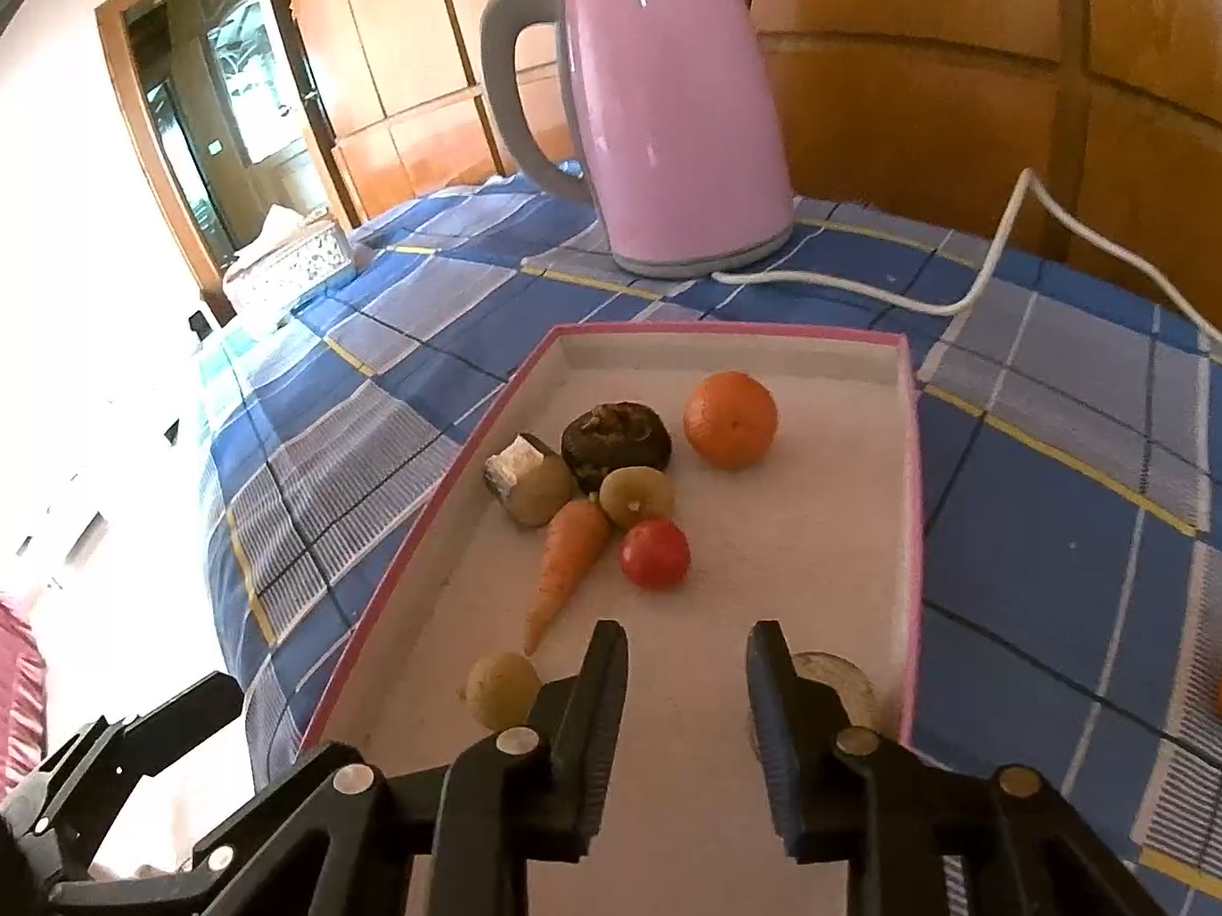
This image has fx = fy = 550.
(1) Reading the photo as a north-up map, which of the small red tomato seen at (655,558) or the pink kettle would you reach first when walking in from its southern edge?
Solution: the small red tomato
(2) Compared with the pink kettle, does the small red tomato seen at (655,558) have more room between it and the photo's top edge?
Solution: yes
